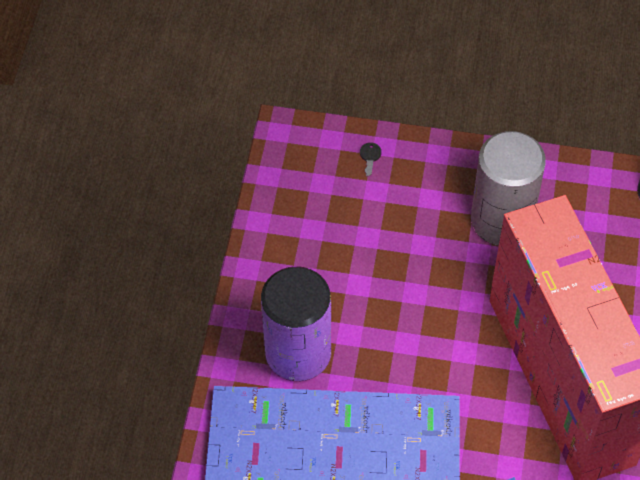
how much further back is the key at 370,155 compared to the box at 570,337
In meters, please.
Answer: 0.30 meters
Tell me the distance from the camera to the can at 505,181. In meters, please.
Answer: 1.55 meters
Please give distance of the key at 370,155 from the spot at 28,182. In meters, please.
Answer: 1.23 meters
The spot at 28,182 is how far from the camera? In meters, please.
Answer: 2.79 meters
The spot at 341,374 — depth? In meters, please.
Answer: 1.57 meters
